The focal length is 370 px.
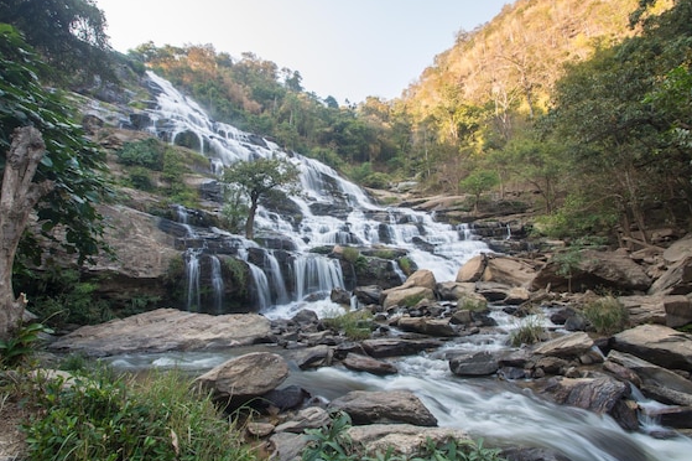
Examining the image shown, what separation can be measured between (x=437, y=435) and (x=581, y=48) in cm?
3979

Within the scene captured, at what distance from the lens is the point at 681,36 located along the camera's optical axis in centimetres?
1047

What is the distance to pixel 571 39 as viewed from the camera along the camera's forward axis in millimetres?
38473

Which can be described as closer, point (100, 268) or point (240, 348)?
point (240, 348)

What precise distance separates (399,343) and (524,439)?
317 centimetres

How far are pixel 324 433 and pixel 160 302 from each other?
8.72 metres

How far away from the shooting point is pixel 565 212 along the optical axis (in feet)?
50.0

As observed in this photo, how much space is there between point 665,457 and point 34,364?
5.45m

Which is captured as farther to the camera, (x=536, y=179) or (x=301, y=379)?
(x=536, y=179)

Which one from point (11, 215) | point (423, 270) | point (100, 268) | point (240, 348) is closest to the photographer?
point (11, 215)

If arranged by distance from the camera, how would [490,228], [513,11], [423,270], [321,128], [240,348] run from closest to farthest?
[240,348], [423,270], [490,228], [321,128], [513,11]

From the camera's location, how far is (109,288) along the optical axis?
899 cm

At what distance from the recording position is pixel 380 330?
857 cm

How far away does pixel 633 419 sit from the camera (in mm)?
4121

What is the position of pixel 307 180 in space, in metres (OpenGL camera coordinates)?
(-3.08, 4.02, -29.35)

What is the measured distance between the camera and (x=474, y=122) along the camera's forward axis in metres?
37.6

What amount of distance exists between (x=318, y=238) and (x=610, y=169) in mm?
12033

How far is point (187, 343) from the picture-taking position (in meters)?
7.09

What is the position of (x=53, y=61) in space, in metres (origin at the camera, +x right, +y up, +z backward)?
(-8.73, 5.05, -10.74)

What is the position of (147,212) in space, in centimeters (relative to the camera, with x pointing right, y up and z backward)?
(-713, 66, -1317)

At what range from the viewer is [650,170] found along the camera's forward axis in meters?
12.6

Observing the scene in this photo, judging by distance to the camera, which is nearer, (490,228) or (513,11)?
(490,228)

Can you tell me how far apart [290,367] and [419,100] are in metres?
55.8
